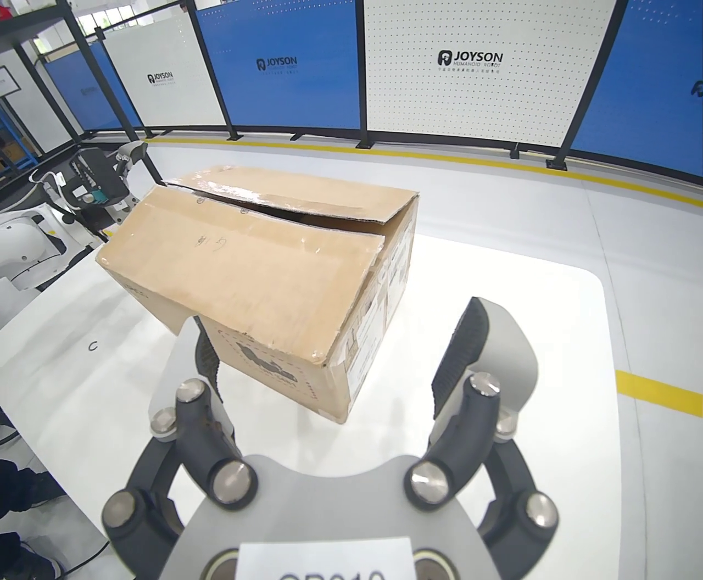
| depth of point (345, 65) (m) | 1.91 |
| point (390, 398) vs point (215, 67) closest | point (390, 398) |
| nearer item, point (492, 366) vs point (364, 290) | point (492, 366) |
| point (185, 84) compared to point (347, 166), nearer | point (347, 166) |
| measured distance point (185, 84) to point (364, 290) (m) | 3.34 |
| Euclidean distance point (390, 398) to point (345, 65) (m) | 2.40 |
